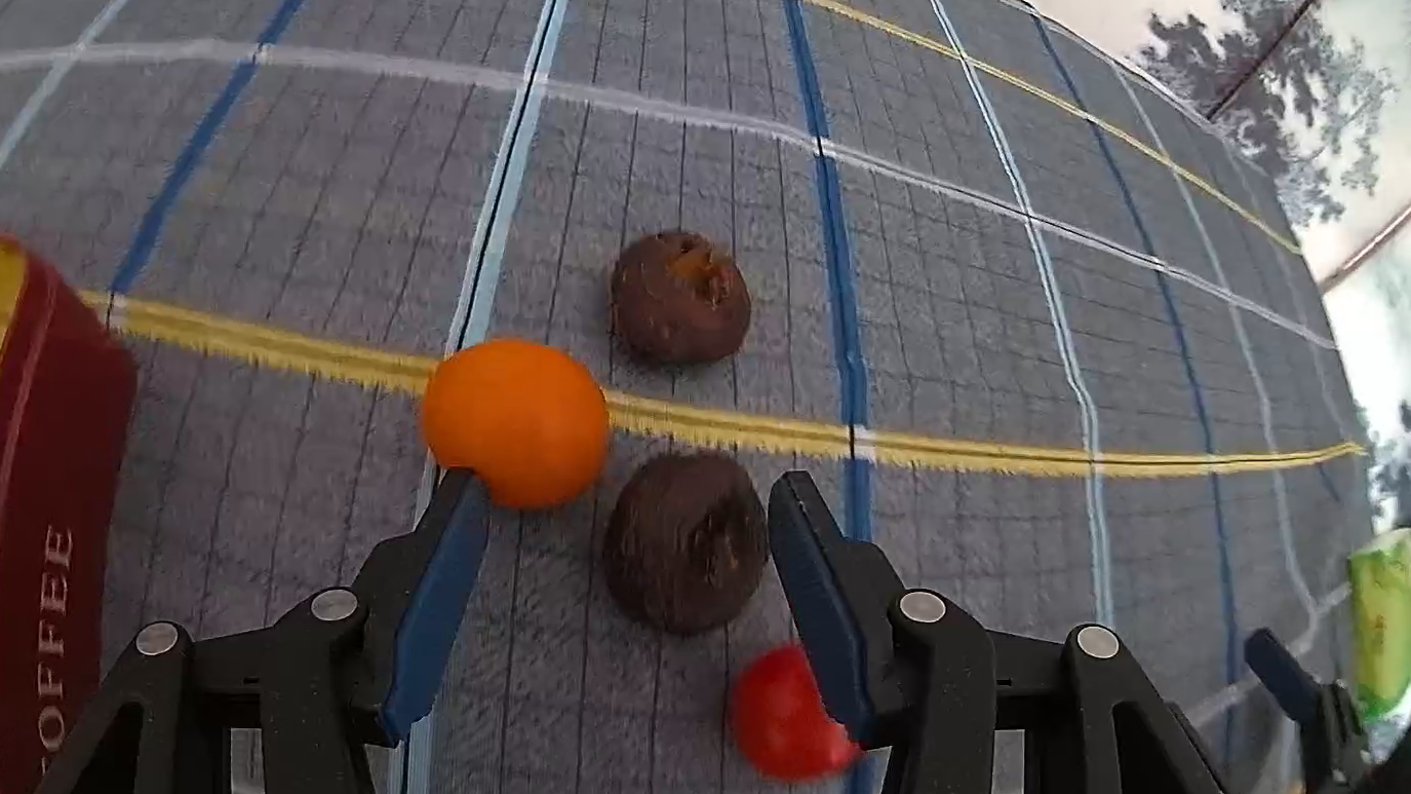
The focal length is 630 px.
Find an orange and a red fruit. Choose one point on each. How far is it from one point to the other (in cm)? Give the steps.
Orange: pixel (511, 412), depth ≈ 11.6 cm
Red fruit: pixel (785, 732), depth ≈ 10.0 cm
Gap in the image plane ≈ 8.1 cm
Depth gap = 11.6 - 10.0 = 1.6 cm
Total distance = sqrt(gap in the image plane^2 + depth gap^2) = sqrt(8.1^2 + 1.6^2) = 8.3 cm
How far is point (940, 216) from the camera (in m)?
0.212
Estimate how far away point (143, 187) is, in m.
0.152
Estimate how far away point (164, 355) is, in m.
0.132
